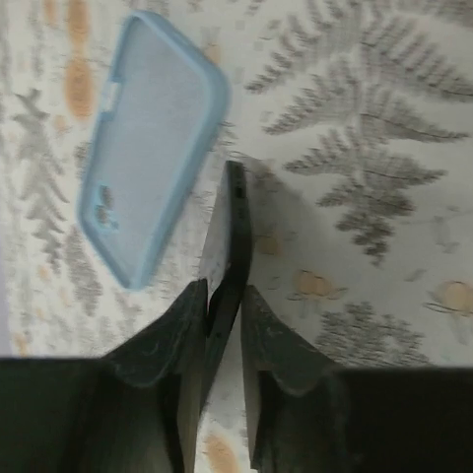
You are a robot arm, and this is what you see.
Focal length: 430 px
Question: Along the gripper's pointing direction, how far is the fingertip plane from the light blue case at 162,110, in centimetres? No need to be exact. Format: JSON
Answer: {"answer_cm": 11}

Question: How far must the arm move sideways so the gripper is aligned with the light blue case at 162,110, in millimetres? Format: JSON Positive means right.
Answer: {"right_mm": -32}

